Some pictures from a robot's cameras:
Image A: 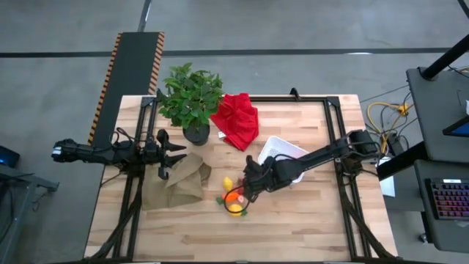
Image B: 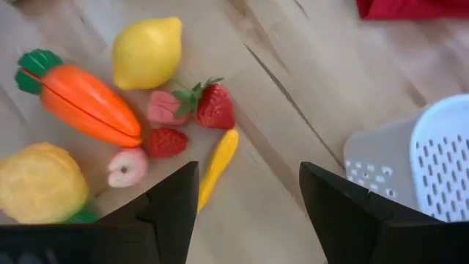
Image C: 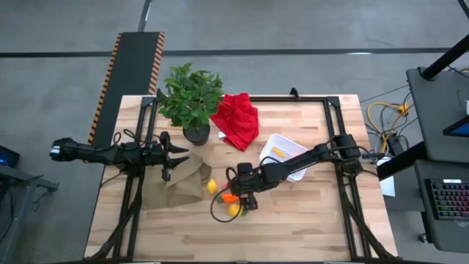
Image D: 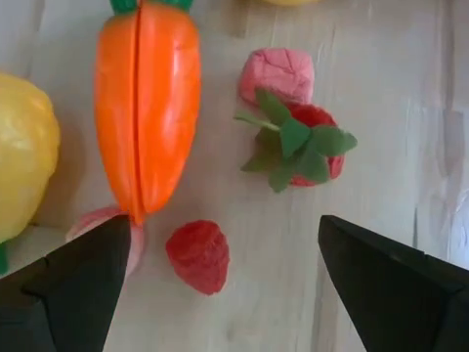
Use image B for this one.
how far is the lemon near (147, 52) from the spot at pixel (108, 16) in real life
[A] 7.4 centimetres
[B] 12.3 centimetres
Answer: [A] 7.4 centimetres
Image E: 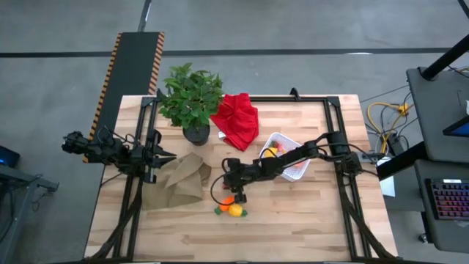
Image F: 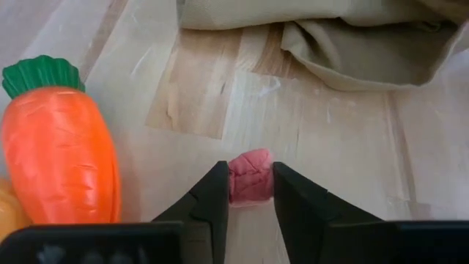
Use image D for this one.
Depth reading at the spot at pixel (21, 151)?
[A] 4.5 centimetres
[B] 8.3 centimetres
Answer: [B] 8.3 centimetres
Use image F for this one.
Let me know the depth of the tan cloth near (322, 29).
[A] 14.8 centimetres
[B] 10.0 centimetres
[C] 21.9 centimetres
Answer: [A] 14.8 centimetres
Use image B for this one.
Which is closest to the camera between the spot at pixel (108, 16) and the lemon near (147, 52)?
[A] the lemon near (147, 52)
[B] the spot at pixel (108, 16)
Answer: [A] the lemon near (147, 52)
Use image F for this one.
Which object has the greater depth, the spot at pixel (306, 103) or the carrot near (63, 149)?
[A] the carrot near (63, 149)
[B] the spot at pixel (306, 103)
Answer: [B] the spot at pixel (306, 103)
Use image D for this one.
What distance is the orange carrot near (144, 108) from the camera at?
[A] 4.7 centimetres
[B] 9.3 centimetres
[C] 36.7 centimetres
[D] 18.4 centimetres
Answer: [B] 9.3 centimetres
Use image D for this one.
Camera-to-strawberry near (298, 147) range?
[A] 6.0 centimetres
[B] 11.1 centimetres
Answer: [B] 11.1 centimetres
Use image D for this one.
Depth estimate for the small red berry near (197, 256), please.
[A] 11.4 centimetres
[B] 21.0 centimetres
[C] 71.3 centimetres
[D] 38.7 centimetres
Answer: [A] 11.4 centimetres
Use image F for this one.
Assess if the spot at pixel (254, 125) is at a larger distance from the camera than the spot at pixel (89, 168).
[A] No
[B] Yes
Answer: [B] Yes
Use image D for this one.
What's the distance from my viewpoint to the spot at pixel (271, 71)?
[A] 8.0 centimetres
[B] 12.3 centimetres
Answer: [B] 12.3 centimetres
